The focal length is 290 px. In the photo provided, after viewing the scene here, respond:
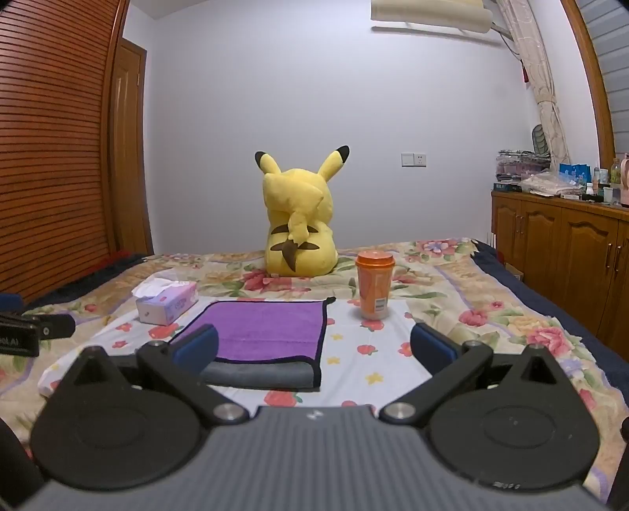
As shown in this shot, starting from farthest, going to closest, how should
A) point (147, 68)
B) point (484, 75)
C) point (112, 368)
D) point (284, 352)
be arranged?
1. point (147, 68)
2. point (484, 75)
3. point (284, 352)
4. point (112, 368)

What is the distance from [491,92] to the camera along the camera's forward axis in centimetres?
159.8

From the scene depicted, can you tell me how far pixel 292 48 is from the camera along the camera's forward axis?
1675mm

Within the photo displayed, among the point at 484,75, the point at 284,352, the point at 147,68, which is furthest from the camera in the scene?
the point at 147,68

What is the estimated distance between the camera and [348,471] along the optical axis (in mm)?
39

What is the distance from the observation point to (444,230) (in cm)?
192.2

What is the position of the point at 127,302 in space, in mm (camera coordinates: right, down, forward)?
(-570, 133, 735)

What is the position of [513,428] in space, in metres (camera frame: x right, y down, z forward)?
(0.041, 0.035, 0.042)

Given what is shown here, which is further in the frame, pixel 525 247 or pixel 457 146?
pixel 457 146

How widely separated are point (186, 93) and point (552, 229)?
255.9cm

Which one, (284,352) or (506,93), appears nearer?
(284,352)

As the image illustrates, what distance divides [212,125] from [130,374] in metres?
2.160

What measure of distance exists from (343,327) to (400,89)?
1.786 meters

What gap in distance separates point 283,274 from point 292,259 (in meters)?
0.070

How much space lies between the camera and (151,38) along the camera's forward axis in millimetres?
1675

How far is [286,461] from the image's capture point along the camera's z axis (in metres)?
0.042

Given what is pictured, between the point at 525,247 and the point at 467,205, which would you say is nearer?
the point at 525,247

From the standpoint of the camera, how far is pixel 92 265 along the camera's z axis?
903mm

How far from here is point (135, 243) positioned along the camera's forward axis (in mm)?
1876

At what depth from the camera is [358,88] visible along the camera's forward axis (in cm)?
172.5

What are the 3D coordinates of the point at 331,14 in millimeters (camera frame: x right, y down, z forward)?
(108, -1796, 1578)

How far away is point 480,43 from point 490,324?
2195mm

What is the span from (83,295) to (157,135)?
5.568 ft
